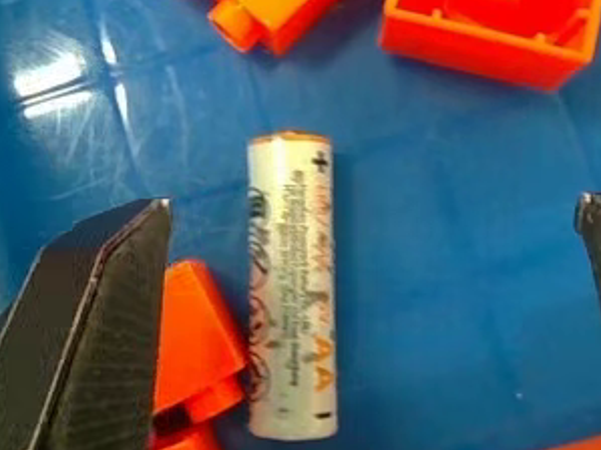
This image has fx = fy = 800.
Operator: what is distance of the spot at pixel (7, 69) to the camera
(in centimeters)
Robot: around 14.1 centimeters
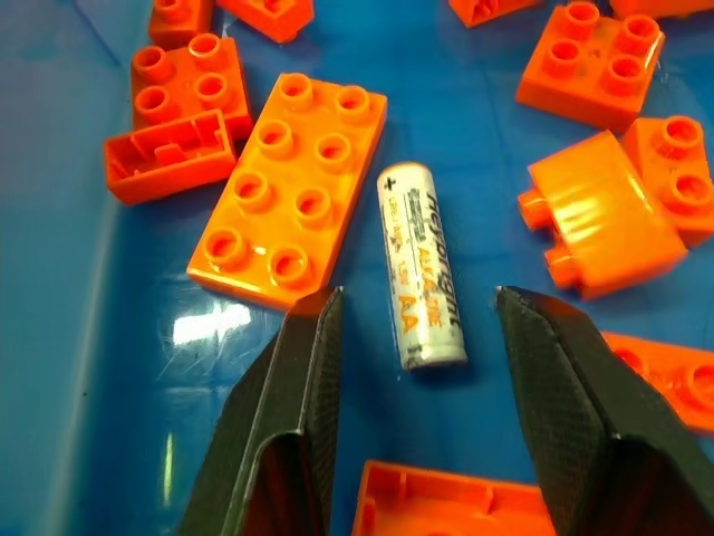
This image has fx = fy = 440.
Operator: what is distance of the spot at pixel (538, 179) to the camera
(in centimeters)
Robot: around 11.0 centimeters
